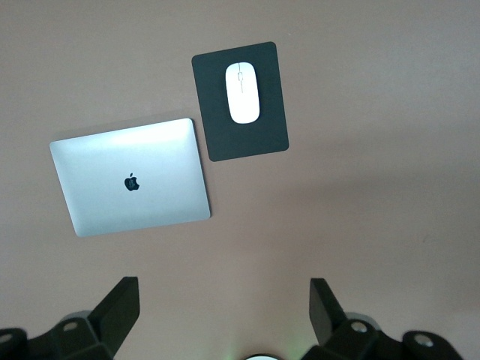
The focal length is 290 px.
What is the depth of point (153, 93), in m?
0.575
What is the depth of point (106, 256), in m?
0.655
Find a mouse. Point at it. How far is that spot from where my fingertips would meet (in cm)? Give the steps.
Where the fingertips would meet: pixel (224, 293), depth ≈ 16.4 cm
Mouse: pixel (241, 78), depth ≈ 54.5 cm
Ahead = object depth - fingertip depth = 54.5 - 16.4 = 38.1 cm
Right of the fingertips ≈ 0.8 cm
Down from the fingertips ≈ -25.9 cm
Total distance = √(ahead² + right² + down²) = √(38.1² + 0.8² + (-25.9)²) = 46.1 cm
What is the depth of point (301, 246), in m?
0.635
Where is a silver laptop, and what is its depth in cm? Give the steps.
Location: (136, 178)
Opposite edges: (63, 192), (201, 167)
Size in the image = √((201 - 63)² + (192 - 167)²) = 140 px
True size ≈ 30.6 cm
Distance = focal length · true size / size in the image = 290 · 30.6 / 140 = 63.4 cm
